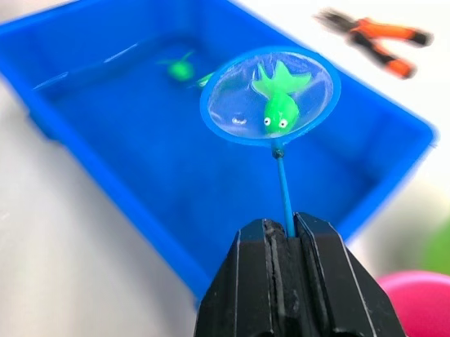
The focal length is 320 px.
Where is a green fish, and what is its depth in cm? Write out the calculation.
Pixel: (282, 112)
Edges: (265, 129), (286, 66)
Span in the image = √((286 - 265)² + (129 - 66)²) = 66 px
Real span ≈ 3.9 cm
Distance = focal length · real span / span in the image = 320 · 3.9 / 66 = 18.9 cm
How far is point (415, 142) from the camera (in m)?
0.223
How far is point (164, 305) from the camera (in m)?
0.223
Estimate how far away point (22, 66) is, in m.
0.253
